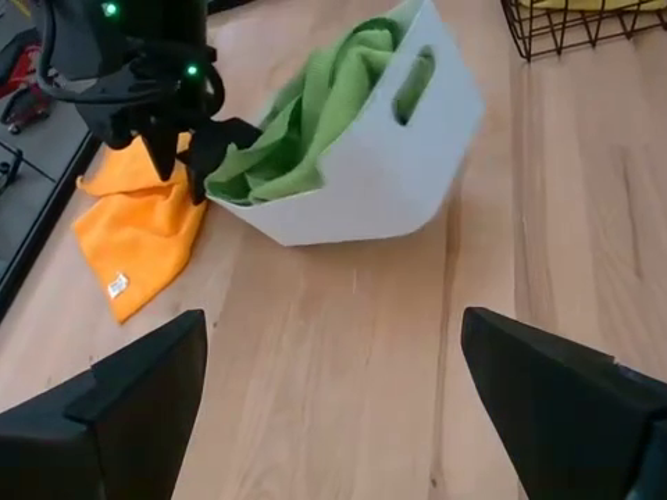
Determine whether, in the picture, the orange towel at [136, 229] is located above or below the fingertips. above
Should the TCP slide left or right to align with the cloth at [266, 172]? left
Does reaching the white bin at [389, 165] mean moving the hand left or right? right
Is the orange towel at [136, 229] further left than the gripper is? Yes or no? yes
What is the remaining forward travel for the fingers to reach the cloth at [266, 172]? about 24.0cm
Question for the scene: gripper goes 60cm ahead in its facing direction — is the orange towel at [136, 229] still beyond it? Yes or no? no
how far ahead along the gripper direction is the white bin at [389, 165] about 16.8cm
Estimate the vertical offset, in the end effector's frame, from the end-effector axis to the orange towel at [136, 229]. 8.6cm down
